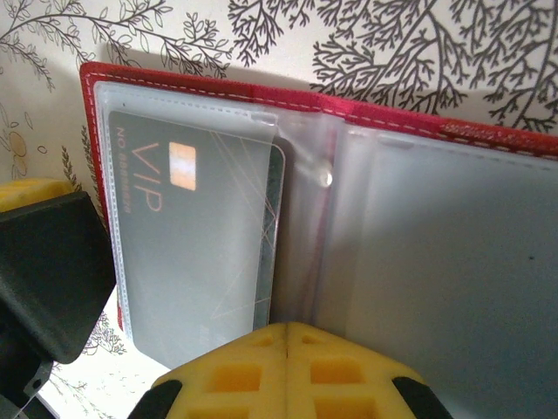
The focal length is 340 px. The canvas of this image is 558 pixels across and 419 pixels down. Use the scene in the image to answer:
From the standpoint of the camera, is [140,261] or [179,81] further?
[140,261]

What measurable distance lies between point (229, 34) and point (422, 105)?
47mm

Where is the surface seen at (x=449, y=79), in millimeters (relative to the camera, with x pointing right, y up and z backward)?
(30, 23, -61)

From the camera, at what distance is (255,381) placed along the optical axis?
71 millimetres

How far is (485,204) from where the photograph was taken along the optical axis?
0.201ft

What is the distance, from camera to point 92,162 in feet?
0.404

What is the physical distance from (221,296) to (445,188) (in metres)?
0.065

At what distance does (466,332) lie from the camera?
0.070 m

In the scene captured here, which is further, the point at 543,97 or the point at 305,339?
the point at 305,339

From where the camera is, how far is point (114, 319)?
15.1cm

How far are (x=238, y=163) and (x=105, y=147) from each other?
0.148 feet

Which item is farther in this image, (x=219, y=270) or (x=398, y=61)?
(x=219, y=270)

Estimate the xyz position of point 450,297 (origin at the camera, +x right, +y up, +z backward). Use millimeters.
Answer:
(35, -18, -70)

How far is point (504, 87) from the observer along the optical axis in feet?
0.188

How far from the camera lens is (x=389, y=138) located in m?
0.066

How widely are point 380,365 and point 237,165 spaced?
5.3 cm

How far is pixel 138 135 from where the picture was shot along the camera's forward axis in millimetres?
91

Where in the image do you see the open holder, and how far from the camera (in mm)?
(174,78), 85 mm
